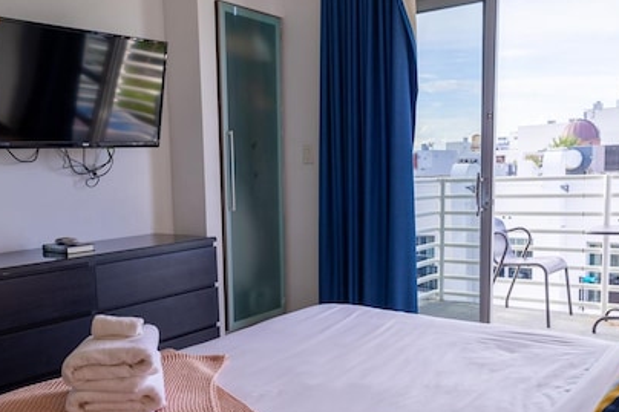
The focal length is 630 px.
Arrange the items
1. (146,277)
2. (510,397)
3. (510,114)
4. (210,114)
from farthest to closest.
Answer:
(510,114)
(210,114)
(146,277)
(510,397)

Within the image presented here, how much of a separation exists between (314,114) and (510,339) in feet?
7.93

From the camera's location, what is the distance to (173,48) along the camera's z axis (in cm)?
372

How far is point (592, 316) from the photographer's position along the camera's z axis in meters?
5.09

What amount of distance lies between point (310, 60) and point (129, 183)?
1452mm

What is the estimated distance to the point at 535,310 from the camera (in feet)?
17.2

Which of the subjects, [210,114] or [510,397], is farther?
[210,114]

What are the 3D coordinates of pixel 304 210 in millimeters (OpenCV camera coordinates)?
(-39, 34, 4257)

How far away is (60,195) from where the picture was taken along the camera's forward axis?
127 inches

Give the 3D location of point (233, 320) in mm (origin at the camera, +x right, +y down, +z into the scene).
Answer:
(-474, 718, 3874)

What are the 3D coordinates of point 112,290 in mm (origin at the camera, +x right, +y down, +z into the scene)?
(-908, 388, 2838)

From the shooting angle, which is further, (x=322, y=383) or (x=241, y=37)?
(x=241, y=37)

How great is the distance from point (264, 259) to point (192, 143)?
951 millimetres

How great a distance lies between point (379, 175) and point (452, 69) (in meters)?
0.75

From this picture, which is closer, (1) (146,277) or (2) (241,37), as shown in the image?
(1) (146,277)

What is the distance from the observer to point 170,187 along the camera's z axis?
12.5 ft

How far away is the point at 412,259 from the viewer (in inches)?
149

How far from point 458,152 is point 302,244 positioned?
1.19 meters

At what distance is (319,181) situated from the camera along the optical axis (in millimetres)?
4070

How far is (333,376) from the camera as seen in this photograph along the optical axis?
5.68 feet

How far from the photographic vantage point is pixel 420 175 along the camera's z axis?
3.97 metres

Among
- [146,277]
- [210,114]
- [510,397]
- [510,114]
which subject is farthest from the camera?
[510,114]

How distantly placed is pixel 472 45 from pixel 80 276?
2538 millimetres
